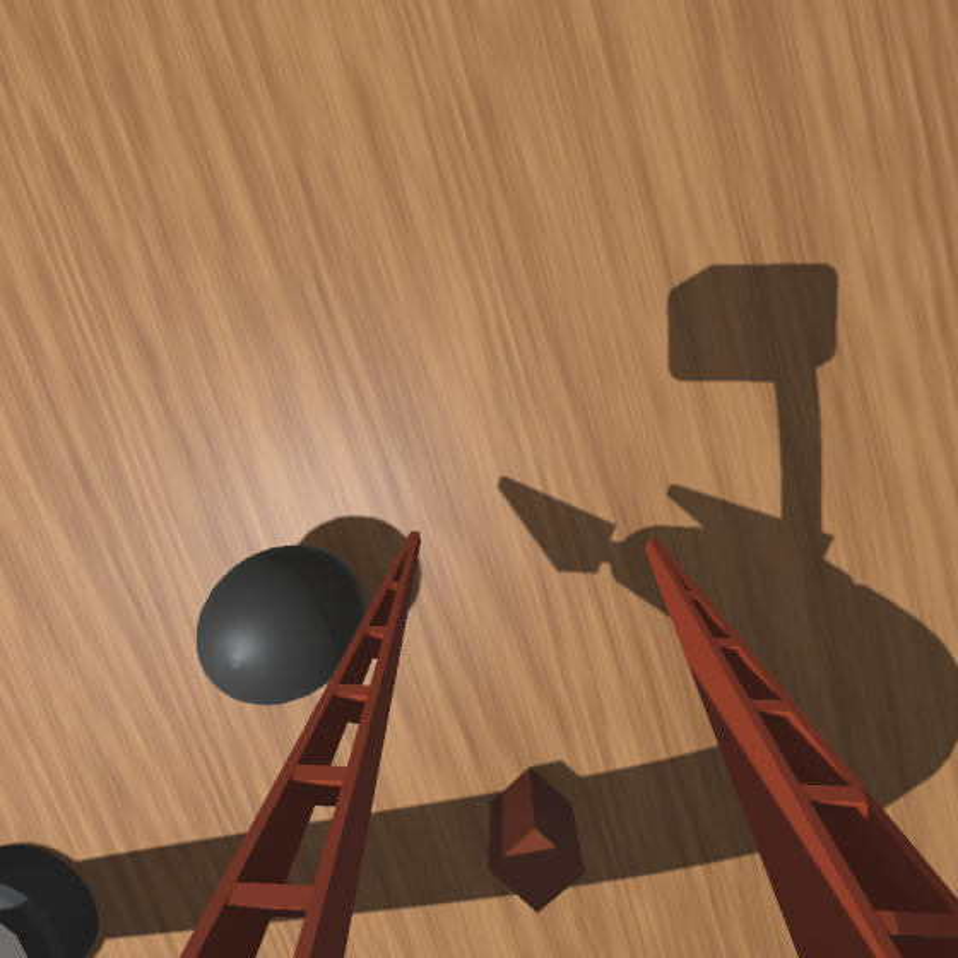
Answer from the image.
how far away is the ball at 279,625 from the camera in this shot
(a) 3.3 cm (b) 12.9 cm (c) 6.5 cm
(b)

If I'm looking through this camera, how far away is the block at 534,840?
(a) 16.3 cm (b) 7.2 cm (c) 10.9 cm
(a)

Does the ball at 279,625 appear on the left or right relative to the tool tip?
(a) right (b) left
(b)

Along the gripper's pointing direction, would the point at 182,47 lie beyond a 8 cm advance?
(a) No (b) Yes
(b)

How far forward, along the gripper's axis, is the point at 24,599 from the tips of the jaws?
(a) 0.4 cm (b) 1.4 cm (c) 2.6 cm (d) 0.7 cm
(c)

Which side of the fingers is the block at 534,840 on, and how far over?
right 0.8 cm

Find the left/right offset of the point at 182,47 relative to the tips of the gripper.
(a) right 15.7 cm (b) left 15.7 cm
(b)

